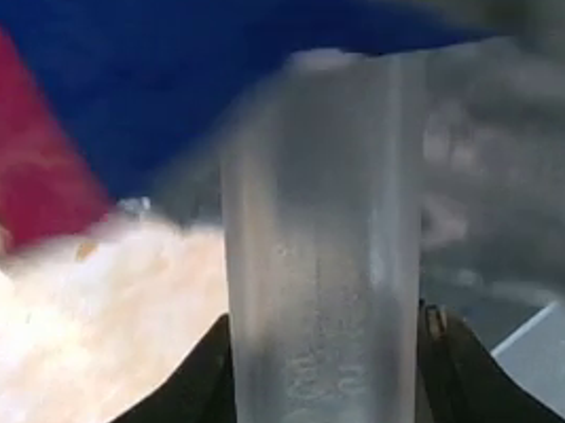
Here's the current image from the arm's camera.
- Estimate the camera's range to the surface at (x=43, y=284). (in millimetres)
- The camera is 267mm from the surface at (x=43, y=284).
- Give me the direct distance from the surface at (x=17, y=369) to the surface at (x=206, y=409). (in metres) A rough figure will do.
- approx 0.20m
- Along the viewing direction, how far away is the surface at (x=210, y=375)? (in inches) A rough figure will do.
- It's about 4in away.
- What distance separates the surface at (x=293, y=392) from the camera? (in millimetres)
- 117mm.
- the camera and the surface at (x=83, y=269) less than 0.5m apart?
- Yes
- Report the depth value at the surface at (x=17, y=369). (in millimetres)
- I'd say 289mm.
